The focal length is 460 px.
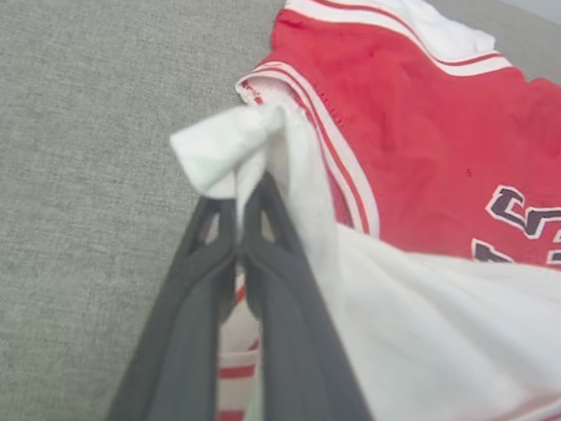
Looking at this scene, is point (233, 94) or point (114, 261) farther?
point (233, 94)

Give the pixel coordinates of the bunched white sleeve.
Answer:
[222, 145]

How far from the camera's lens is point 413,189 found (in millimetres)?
231

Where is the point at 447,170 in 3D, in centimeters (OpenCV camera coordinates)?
(8.9, -2.2, 24.8)

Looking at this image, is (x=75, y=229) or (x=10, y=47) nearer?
(x=75, y=229)

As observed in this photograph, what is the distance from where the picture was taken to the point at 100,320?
164 mm

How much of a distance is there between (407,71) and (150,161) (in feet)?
0.508

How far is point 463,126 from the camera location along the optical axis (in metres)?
0.267

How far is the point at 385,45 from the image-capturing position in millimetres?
259

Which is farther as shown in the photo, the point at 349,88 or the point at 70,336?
the point at 349,88

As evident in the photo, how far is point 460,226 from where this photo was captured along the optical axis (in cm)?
23.8

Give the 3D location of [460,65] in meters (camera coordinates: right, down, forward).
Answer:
(0.114, -0.091, 0.284)

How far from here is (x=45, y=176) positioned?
178 mm

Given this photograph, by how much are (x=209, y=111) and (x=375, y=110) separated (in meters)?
0.089

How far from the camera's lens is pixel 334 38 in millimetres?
257

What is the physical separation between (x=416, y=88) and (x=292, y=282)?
0.705 ft

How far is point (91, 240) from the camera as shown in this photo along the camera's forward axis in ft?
0.571

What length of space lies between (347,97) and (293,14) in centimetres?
6.5
